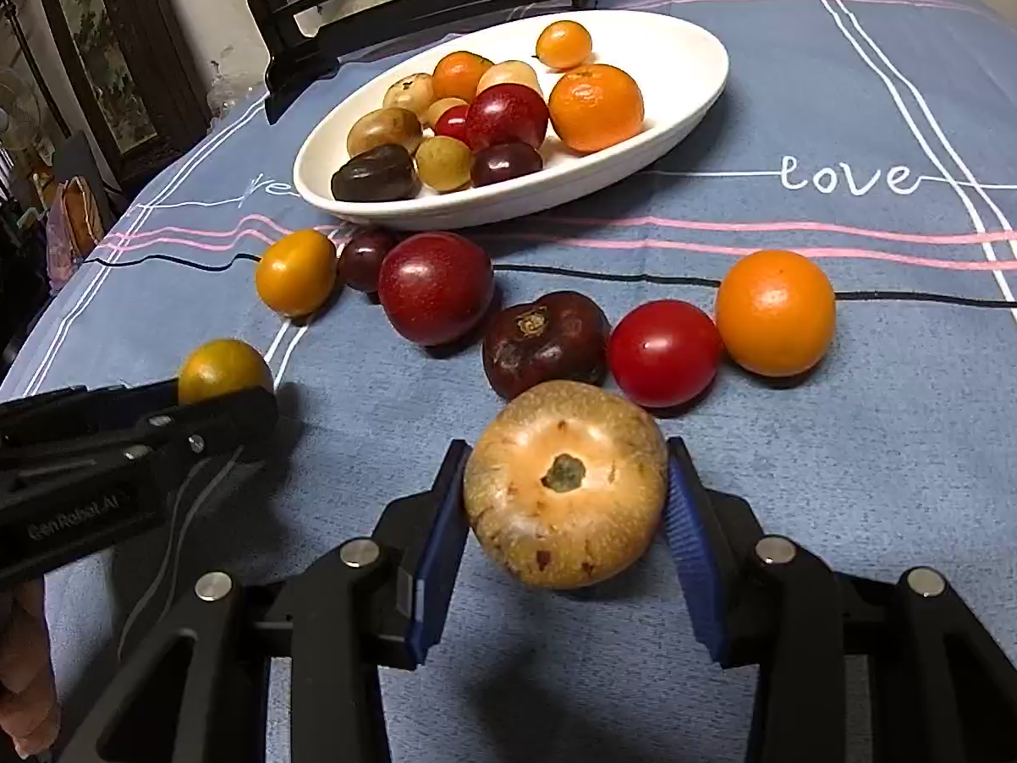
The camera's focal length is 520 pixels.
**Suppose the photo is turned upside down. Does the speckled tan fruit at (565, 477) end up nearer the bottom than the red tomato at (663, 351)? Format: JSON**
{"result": "no"}

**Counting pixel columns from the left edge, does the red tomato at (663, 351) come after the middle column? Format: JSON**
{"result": "yes"}

